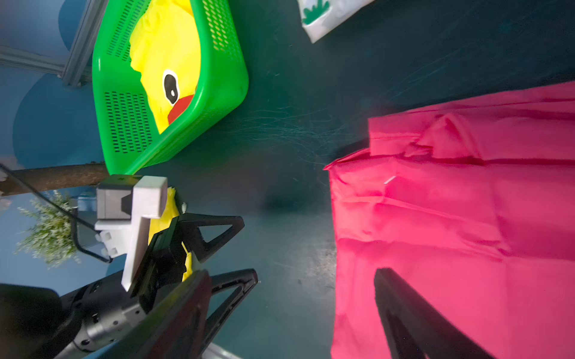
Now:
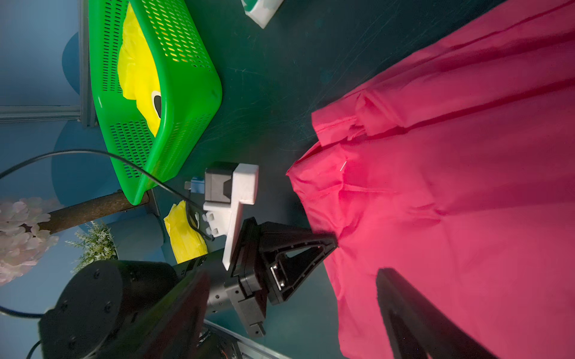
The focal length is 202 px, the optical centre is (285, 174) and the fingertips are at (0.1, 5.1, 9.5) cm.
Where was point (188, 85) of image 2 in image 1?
[221, 75]
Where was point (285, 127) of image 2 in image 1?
[311, 139]
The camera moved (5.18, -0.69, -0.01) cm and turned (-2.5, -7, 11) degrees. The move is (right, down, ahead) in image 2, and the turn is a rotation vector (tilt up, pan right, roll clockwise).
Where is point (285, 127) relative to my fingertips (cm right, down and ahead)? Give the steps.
Match in image 1: (311, 139)
Lens distortion: small
With the camera's turn undone = (311, 139) rotated by (2.5, 7, -11) degrees = (328, 122)
Shift in x = 328 - 285 = 43 px
Pixels from centre = 328 - 285 = 43 px
Depth = (focal length * move right - pixels from centre * move ahead) / shift = (202 * 5.18 - 43 * (-0.01)) / 43 = (1046.36 - (-0.43)) / 43 = 1046.79 / 43 = 24.3 cm
Right of the camera ≈ 0.0 cm
Down from the camera ≈ -5.3 cm
Offset = (right, down, depth) - fingertips = (0.0, -5.3, 24.3) - (0.1, 5.1, 9.5) = (-0.1, -10.4, 14.8) cm
Between the fingers? no
